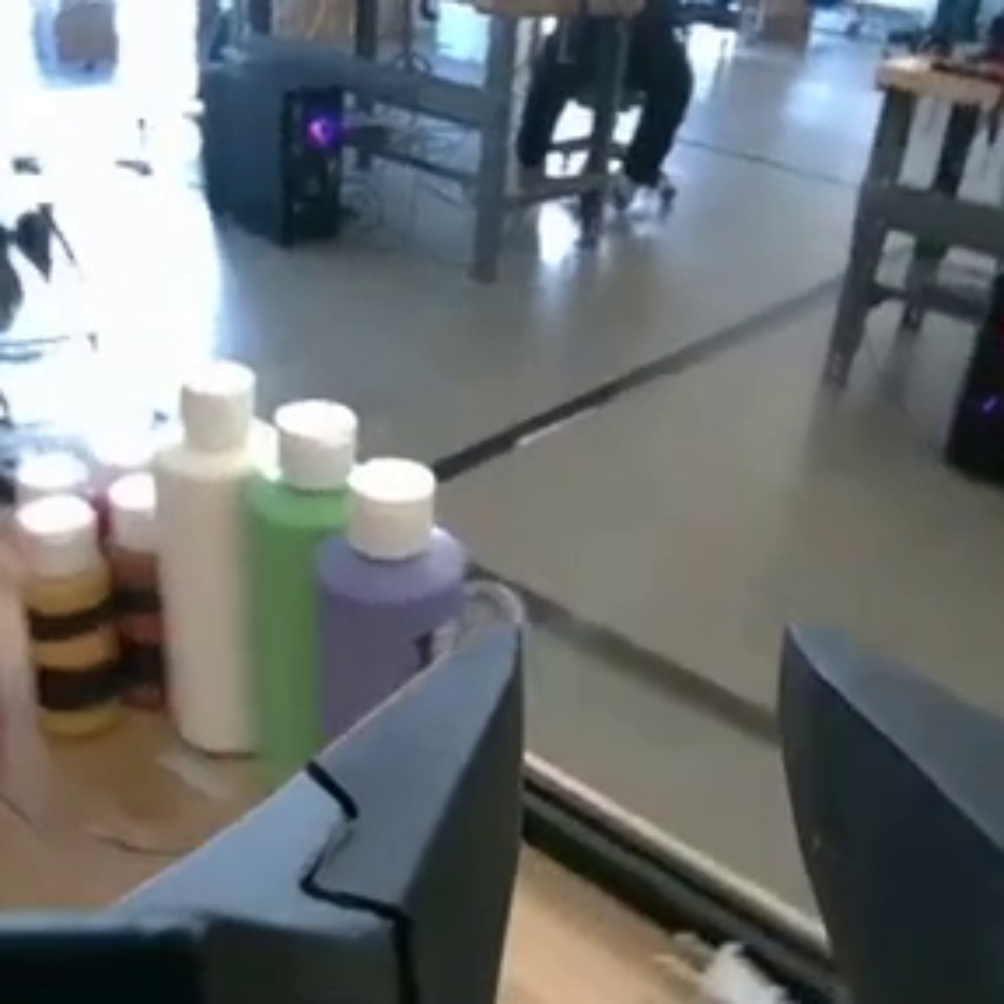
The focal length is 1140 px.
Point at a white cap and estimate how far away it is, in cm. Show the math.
Position in the image: (390, 484)
Opposite edges: (391, 460), (391, 557)
Apparent size = 557 - 460 = 97 px
True size ≈ 3.1 cm
Distance = focal length · true size / apparent size = 1140 · 3.1 / 97 = 36.4 cm
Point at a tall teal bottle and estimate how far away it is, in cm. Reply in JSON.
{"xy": [299, 498], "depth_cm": 39.1}
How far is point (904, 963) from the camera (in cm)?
7.8
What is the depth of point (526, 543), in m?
2.18
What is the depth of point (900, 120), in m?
2.75
